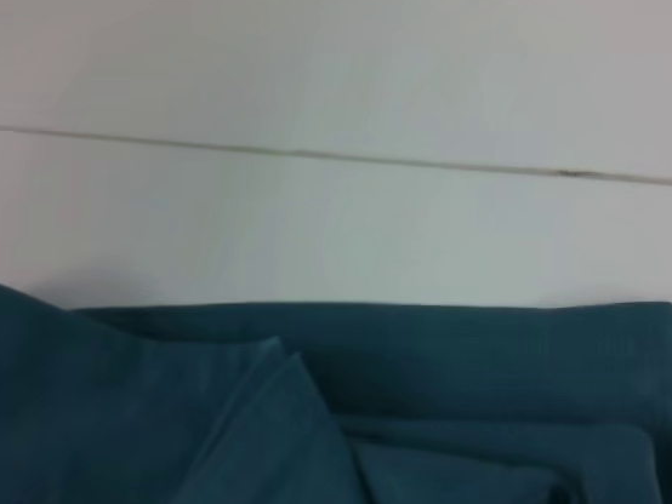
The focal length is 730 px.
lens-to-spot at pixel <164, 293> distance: 292 millimeters.
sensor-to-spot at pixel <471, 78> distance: 333 millimeters.
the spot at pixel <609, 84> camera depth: 319 millimeters.
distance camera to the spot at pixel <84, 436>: 250 millimeters.
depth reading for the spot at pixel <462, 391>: 244 millimeters.
